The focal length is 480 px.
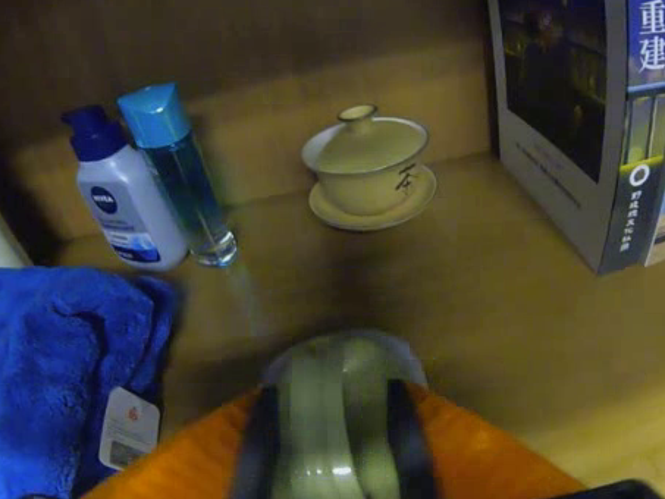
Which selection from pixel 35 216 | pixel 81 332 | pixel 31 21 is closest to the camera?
pixel 81 332

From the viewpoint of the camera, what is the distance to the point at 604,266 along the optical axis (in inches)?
9.88

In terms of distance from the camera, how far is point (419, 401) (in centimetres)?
13.1

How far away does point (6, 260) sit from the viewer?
12.04 inches

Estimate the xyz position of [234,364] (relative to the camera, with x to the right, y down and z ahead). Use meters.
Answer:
(-0.055, 0.076, 0.262)

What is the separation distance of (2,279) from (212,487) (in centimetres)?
24.5

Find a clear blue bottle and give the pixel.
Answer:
(176, 169)

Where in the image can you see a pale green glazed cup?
(338, 455)

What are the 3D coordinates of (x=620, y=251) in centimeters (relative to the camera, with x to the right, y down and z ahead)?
(16.6, 0.6, 24.4)

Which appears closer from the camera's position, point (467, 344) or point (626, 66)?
point (626, 66)

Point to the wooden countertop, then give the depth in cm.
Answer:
(551, 316), 24.2 cm

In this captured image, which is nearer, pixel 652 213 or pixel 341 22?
pixel 652 213

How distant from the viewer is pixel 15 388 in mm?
168

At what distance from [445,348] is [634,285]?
0.12 meters

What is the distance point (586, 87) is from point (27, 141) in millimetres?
429

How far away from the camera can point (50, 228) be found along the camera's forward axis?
41.5cm

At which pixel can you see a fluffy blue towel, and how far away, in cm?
(15, 382), 16.9 cm

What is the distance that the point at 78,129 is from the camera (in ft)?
0.91

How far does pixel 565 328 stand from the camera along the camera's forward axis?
0.760 ft

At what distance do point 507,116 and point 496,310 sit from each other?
0.598 feet

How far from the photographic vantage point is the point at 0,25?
28.3 centimetres

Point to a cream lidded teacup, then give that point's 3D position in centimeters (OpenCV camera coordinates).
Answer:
(370,162), at (2.4, -6.2, 29.4)
